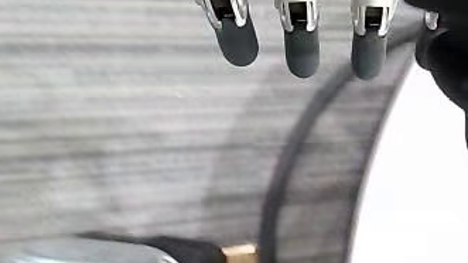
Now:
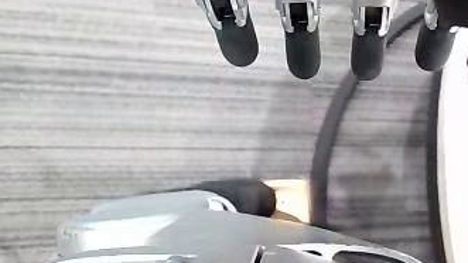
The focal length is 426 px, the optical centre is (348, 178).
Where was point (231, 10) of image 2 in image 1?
on the gripper
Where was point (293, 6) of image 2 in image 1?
on the gripper
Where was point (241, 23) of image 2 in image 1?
on the gripper
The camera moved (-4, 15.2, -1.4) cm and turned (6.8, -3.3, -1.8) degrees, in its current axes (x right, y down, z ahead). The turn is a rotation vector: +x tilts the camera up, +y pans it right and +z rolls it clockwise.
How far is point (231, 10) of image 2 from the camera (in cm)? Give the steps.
In image 1: it moves with the camera, so can't triangulate
Depth ~ 15.3 cm
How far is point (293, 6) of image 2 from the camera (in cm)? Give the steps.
In image 1: it moves with the camera, so can't triangulate
Depth ~ 16.4 cm
